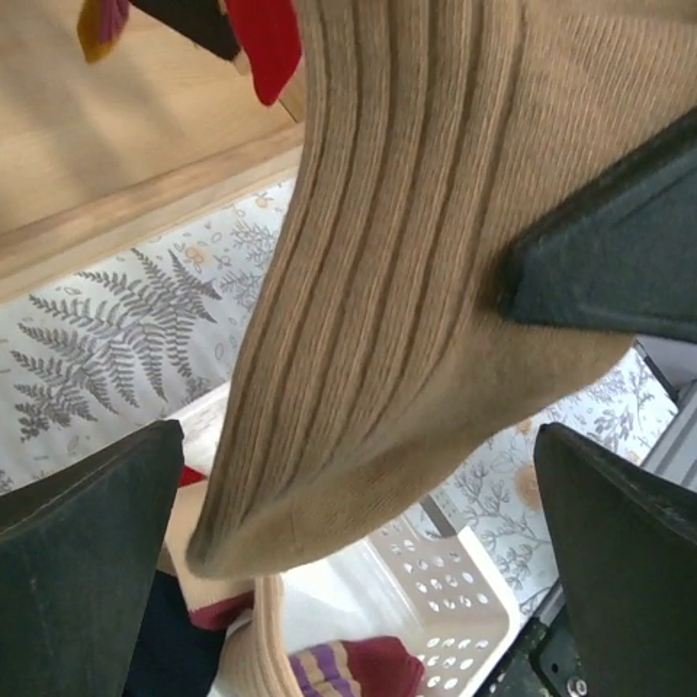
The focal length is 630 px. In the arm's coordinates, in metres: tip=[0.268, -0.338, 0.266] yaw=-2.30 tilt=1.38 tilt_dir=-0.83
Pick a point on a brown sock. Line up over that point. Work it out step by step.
Brown sock: pixel (487, 98)
Spot straight below the gripper: (360, 433)
Error right in the image ≈ -0.020 m (as if seen from straight overhead; perspective puts the point's pixel right of the landing spot)
Error up in the image ≈ 0.024 m
Image right, in the arm's axes = (cos(yaw), sin(yaw)) = (cos(-2.30), sin(-2.30)) = (-0.666, -0.746)
Image up, in the arm's axes = (-sin(yaw), cos(yaw)) = (0.746, -0.666)
Move = error right × image right + error up × image up = -0.020 × (-0.666, -0.746) + 0.024 × (0.746, -0.666) = (0.031, -0.001) m
New position = tip + move = (0.268, -0.338) + (0.031, -0.001) = (0.299, -0.339) m
Distance to move = √(0.031² + (-0.001)²) = 0.031 m
Lined up already (within 0.02 m)? 0.031 ≥ 0.02, so no
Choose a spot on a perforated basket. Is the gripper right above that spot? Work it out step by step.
Perforated basket: pixel (410, 584)
Spot straight below the gripper: (360, 433)
Error right in the image ≈ 0.167 m
Error up in the image ≈ 0.004 m
Image right, in the arm's axes = (cos(yaw), sin(yaw)) = (cos(-2.30), sin(-2.30)) = (-0.666, -0.746)
Image up, in the arm's axes = (-sin(yaw), cos(yaw)) = (0.746, -0.666)
Move = error right × image right + error up × image up = 0.167 × (-0.666, -0.746) + 0.004 × (0.746, -0.666) = (-0.108, -0.127) m
New position = tip + move = (0.268, -0.338) + (-0.108, -0.127) = (0.160, -0.465) m
Distance to move = √((-0.108)² + (-0.127)²) = 0.167 m
Lined up (within 0.02 m)? 0.167 ≥ 0.02, so no
